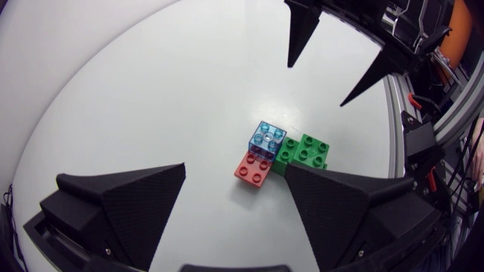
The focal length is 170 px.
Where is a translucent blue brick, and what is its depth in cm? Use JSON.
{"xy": [268, 137], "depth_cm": 17.8}
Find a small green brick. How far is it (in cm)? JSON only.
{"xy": [290, 144], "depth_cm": 17.6}
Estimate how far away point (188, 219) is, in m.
0.175
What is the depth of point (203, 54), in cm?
35.1
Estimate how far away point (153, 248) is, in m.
0.061
